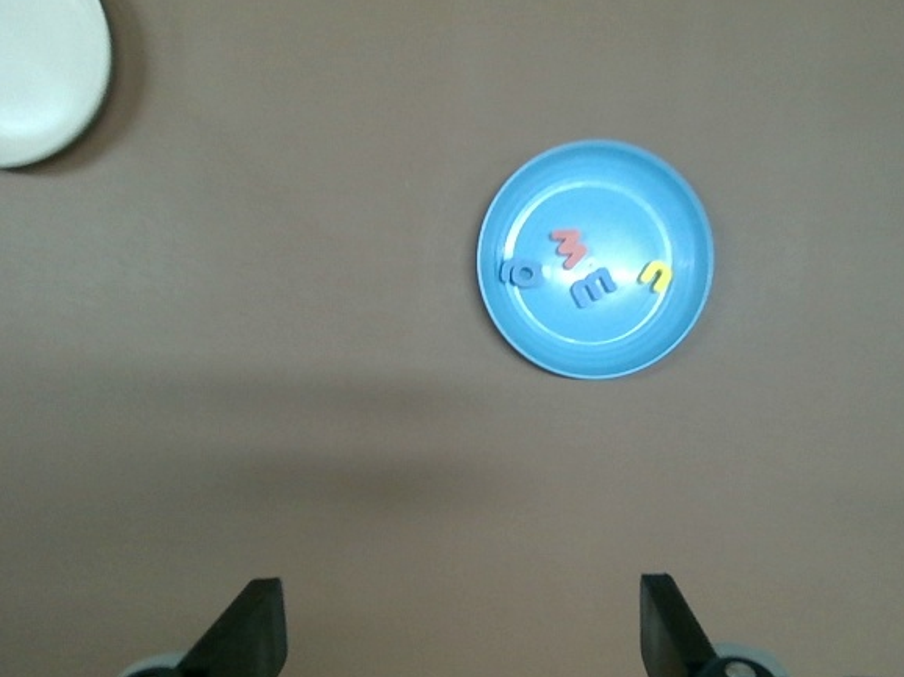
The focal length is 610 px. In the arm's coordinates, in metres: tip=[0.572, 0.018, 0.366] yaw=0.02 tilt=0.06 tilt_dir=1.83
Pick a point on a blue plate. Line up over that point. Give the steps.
Blue plate: pixel (596, 236)
Spot straight below the gripper: (494, 408)
Gap right in the image ≈ 0.090 m
Gap up in the image ≈ 0.149 m
Image right, in the arm's axes = (cos(yaw), sin(yaw)) = (cos(0.02), sin(0.02)) = (1.000, 0.020)
Image up, in the arm's axes = (-sin(yaw), cos(yaw)) = (-0.020, 1.000)
Move = gap right · image right + gap up · image up = 0.090 · (1.000, 0.020) + 0.149 · (-0.020, 1.000) = (0.087, 0.151) m
New position = tip + move = (0.572, 0.018) + (0.087, 0.151) = (0.659, 0.169) m
Length of the move = √(0.087² + 0.151²) = 0.174 m
Already lined up (within 0.02 m)? 0.174 ≥ 0.02, so no
